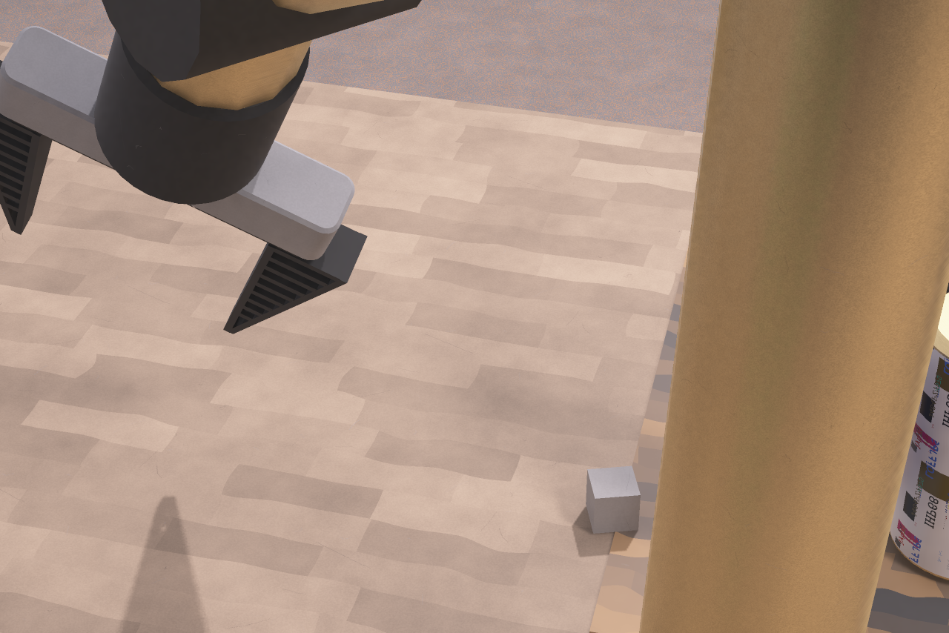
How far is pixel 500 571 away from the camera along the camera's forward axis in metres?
0.831

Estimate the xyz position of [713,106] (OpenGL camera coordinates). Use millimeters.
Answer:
(55, 48, -422)

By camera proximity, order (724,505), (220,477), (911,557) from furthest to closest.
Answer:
(220,477) > (911,557) > (724,505)

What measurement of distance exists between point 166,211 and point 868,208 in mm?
730

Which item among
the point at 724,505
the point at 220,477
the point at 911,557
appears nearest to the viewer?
the point at 724,505

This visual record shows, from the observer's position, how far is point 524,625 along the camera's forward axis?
0.803 metres

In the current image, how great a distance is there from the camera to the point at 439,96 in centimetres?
278.7

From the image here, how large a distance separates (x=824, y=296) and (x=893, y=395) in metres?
0.041

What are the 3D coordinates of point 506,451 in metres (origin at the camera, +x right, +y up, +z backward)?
(0.016, -0.066, -0.901)

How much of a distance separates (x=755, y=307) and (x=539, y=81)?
7.940 feet

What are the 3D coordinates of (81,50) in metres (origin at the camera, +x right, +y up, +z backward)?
(-0.156, 0.106, -0.733)

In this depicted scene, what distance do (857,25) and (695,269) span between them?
0.284ft

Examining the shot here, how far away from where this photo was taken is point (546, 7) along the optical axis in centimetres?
304.1

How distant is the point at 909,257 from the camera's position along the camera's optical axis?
0.420 metres

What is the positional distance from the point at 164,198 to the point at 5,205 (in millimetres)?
145

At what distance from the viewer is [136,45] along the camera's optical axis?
0.610 metres

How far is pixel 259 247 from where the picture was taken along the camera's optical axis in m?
1.053

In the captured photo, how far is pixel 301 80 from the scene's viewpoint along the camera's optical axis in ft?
2.214

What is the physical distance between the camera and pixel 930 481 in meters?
0.798

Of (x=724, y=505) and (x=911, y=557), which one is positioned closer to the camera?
(x=724, y=505)

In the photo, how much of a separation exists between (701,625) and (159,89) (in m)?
0.284

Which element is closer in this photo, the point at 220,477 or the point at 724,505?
the point at 724,505
